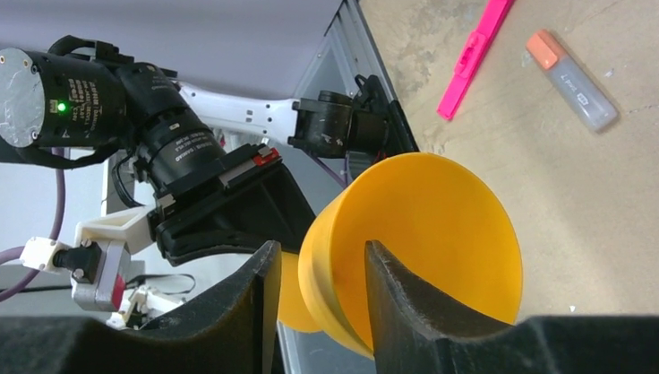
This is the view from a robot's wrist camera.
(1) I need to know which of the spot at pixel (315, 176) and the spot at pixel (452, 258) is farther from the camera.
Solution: The spot at pixel (315, 176).
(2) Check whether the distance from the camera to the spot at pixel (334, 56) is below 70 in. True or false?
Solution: True.
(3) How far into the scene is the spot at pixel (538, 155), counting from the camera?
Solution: 15.5 in.
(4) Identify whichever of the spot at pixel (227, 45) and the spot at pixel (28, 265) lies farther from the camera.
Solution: The spot at pixel (227, 45).
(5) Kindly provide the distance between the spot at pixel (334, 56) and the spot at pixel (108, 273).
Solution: 24.5 in.
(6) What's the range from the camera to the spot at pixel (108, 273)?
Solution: 9.3 in.
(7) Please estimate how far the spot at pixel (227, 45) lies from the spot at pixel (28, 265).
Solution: 24.7 in.
